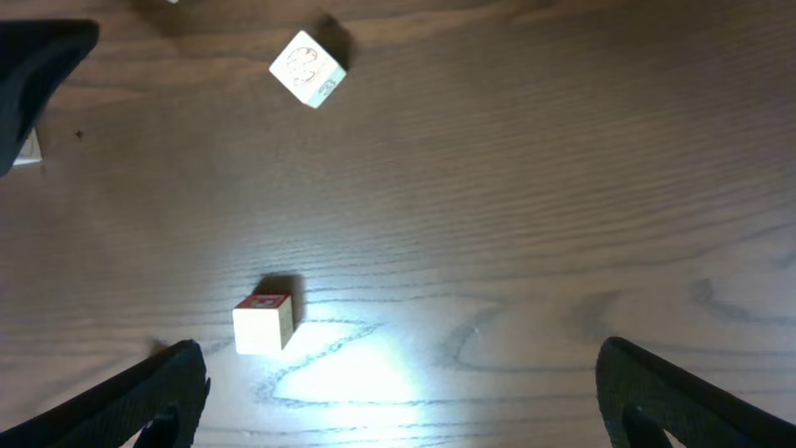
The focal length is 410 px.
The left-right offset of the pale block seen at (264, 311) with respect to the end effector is 8.3 cm left.
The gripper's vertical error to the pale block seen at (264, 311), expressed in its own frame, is 8.6 cm down.
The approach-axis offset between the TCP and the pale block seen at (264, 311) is 13.6 cm.
